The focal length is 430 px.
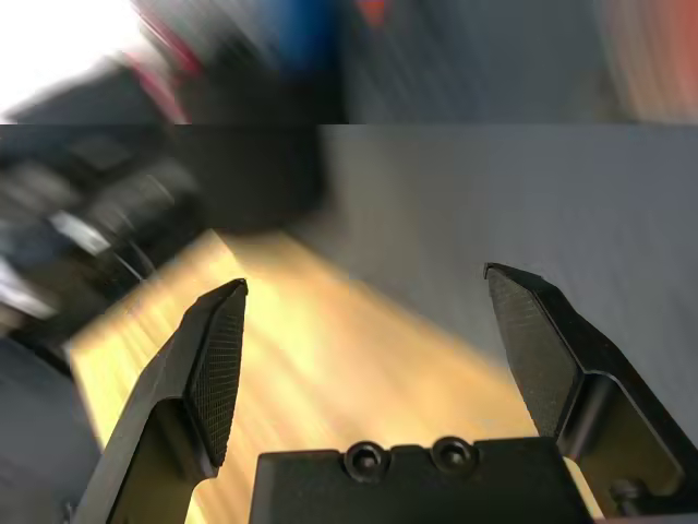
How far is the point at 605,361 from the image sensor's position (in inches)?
3.12

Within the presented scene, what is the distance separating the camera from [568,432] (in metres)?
0.085

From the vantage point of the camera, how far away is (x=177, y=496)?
0.083 meters

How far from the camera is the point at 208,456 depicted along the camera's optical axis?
3.52 inches

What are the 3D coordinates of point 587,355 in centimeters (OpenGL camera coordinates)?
(4.7, -1.8, -8.1)

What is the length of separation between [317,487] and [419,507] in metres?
0.014

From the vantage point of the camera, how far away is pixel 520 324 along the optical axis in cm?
10.6

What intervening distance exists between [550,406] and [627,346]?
0.165 metres

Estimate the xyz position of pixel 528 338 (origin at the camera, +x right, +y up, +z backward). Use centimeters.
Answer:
(4.4, -1.8, -10.2)

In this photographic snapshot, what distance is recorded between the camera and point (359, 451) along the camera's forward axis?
65 millimetres

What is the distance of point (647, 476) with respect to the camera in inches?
2.67

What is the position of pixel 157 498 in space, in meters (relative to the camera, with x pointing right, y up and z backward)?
(-0.032, -0.041, -0.074)

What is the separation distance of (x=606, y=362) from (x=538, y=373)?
0.019m

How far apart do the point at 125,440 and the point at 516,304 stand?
9.2 centimetres

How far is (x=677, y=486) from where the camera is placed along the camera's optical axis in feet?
0.206

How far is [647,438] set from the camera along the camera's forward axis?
0.068 metres
